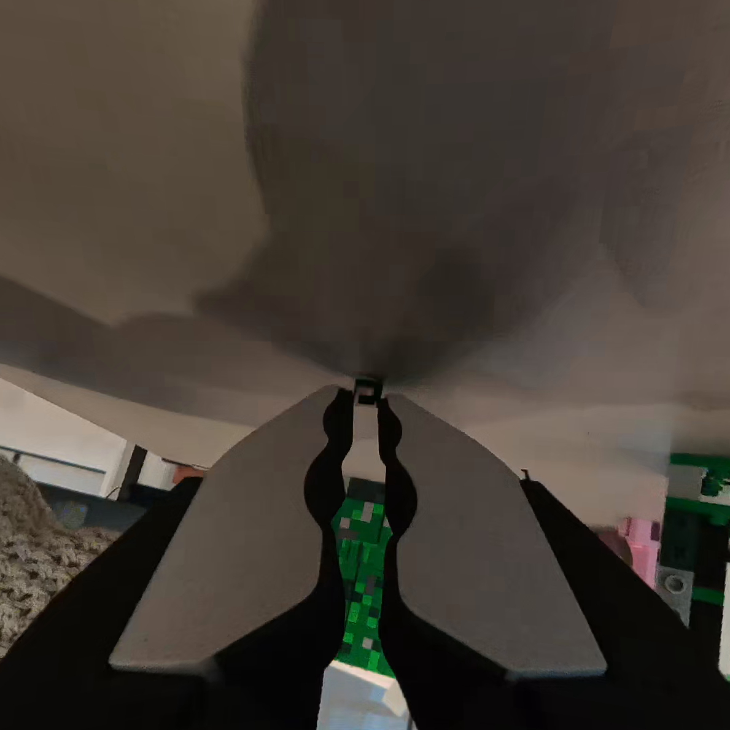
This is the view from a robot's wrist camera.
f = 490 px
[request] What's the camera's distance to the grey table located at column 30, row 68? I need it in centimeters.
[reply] about 6.6 cm
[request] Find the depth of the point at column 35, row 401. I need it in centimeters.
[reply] about 357.5 cm
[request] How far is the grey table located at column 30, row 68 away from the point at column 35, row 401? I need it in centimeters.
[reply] about 423.6 cm
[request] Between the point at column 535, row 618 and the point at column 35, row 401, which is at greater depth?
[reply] the point at column 35, row 401
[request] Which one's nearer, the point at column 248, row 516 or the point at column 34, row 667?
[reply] the point at column 34, row 667
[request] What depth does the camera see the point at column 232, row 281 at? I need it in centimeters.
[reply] about 10.7 cm
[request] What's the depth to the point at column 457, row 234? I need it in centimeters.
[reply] about 7.5 cm
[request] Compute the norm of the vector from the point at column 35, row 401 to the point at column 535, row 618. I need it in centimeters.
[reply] about 426.8 cm
